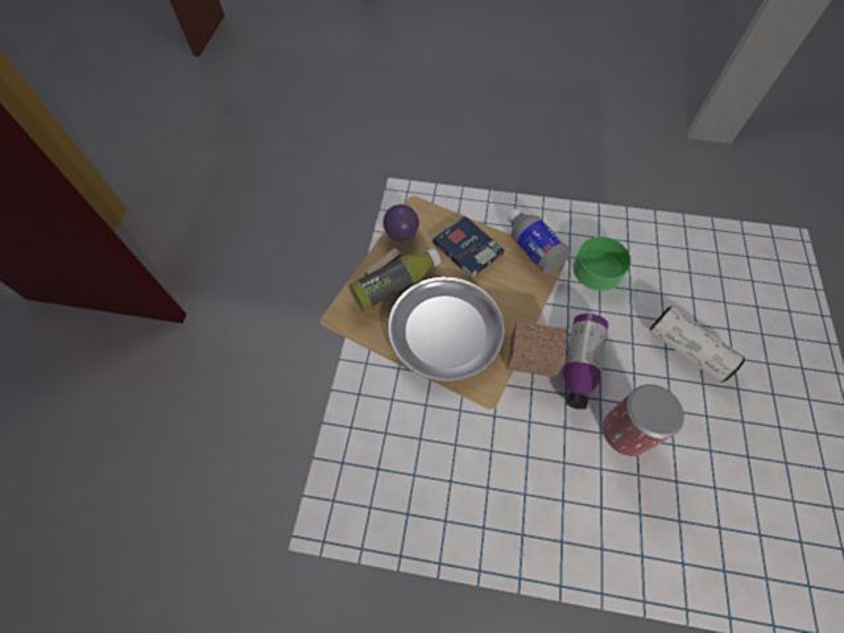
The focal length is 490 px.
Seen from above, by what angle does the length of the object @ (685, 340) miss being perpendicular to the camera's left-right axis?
45°
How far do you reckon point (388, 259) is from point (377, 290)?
9.0 cm
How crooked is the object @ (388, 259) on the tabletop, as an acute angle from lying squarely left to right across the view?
44°
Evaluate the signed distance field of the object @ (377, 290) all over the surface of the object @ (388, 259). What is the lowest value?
0.8 cm
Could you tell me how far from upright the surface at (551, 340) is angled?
90°
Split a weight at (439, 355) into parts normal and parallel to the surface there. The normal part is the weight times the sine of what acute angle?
90°
